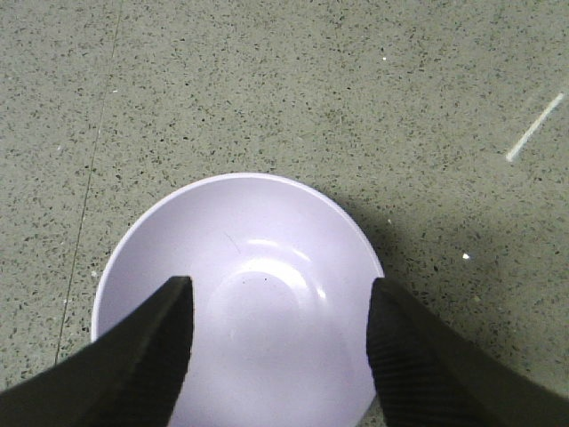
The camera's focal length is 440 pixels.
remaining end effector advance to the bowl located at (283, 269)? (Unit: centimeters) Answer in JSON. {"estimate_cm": 11}
